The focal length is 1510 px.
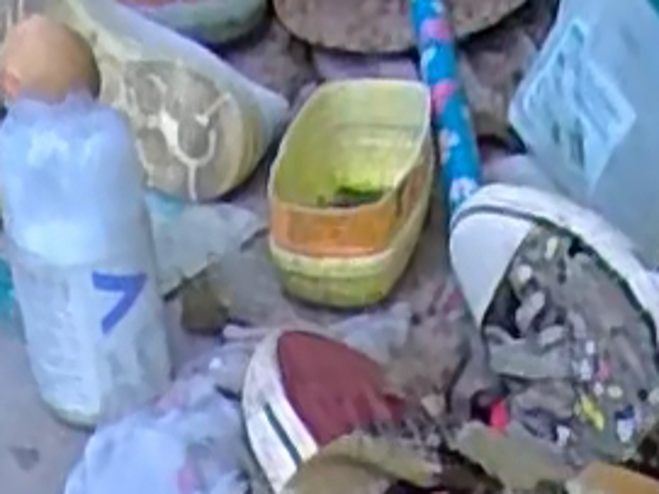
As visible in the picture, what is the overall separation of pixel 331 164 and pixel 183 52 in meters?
0.12

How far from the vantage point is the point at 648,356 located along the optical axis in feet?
1.93

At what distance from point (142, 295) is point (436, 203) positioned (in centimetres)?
22.5

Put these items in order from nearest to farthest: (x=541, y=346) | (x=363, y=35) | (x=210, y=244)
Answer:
1. (x=541, y=346)
2. (x=210, y=244)
3. (x=363, y=35)

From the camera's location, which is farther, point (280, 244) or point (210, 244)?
point (210, 244)

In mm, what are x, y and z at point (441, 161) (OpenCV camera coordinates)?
(62, -47, 837)

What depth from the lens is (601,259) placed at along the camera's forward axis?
614 millimetres

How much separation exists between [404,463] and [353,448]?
0.058ft

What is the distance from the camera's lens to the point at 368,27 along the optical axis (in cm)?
97.9

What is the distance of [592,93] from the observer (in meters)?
0.79

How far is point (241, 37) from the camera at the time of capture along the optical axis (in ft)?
3.39

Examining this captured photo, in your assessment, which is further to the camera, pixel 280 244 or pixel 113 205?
pixel 280 244

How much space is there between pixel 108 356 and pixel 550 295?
204mm

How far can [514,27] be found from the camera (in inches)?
39.99

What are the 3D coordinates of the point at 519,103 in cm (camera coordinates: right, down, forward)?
(11.3, -8.5, 90.3)

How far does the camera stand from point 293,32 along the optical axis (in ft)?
3.35

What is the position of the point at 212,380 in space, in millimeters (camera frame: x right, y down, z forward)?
(-54, 62, 700)

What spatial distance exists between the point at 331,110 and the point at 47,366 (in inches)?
10.14

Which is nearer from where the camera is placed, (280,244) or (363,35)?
(280,244)

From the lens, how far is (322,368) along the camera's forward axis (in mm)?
692

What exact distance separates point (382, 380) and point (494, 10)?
0.46 m

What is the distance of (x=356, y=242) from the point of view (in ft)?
2.53

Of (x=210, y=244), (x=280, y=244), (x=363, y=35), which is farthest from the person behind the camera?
(x=363, y=35)
